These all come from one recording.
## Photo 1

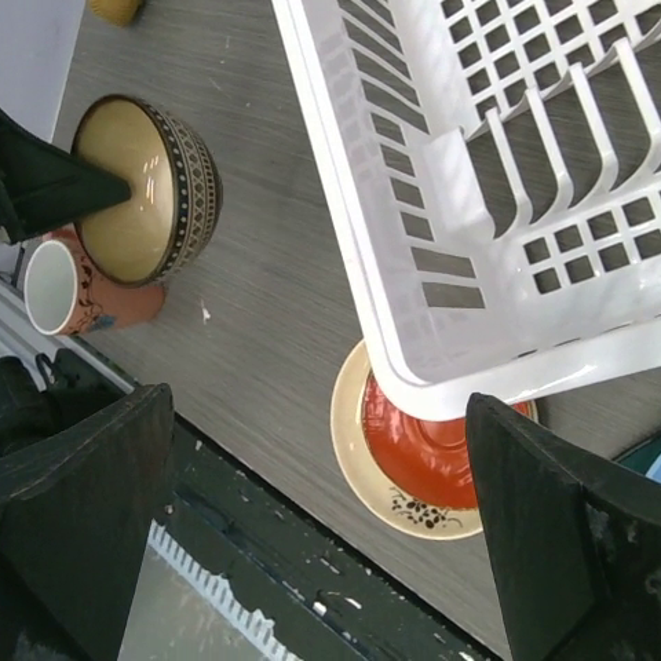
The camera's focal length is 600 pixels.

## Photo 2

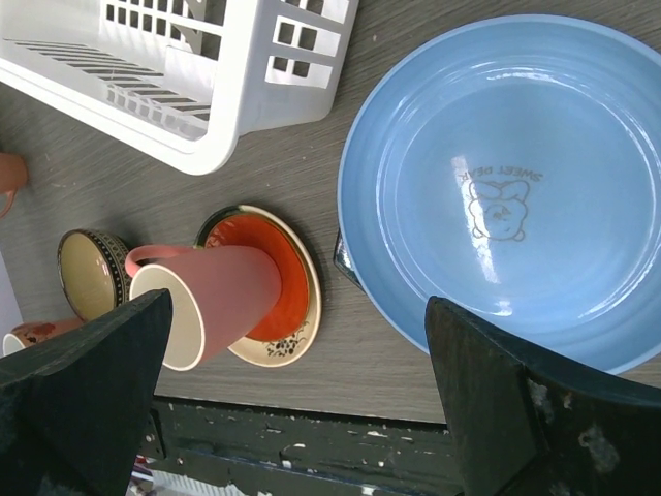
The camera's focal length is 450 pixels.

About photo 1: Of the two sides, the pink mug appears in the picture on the left.
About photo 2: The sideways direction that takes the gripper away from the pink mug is right.
